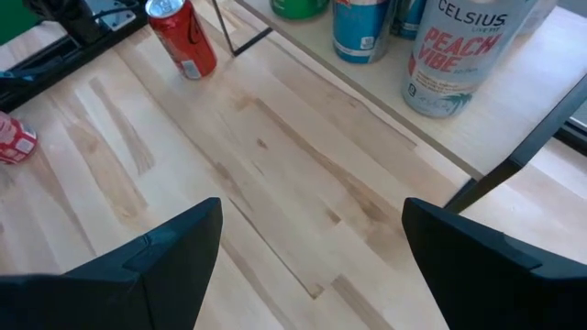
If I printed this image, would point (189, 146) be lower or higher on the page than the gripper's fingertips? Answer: higher
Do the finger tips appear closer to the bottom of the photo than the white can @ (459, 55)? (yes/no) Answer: yes
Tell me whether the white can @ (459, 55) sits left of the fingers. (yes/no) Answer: no
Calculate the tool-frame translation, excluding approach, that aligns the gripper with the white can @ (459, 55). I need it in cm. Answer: 9.3 to the right and 5.4 up
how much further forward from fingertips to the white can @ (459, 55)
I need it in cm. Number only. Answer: 10.1
